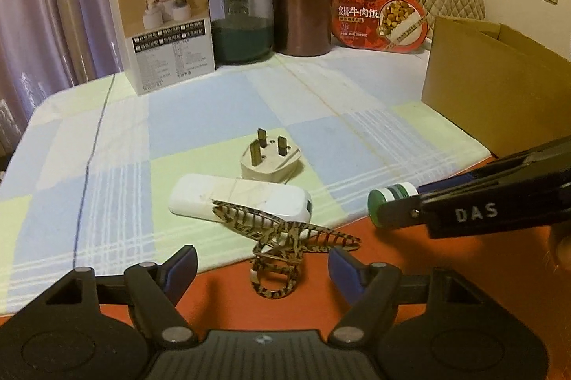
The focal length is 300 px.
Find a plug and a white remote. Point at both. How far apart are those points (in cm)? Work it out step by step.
Plug: pixel (271, 161), depth ≈ 25.2 cm
White remote: pixel (193, 194), depth ≈ 23.1 cm
Gap in the image plane ≈ 6.9 cm
Depth gap = 25.2 - 23.1 = 2.1 cm
Total distance = √(gap in the image plane² + depth gap²) = √(6.9² + 2.1²) = 7.2 cm
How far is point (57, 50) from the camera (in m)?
0.989
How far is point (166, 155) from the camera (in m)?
0.294
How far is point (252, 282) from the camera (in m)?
0.187
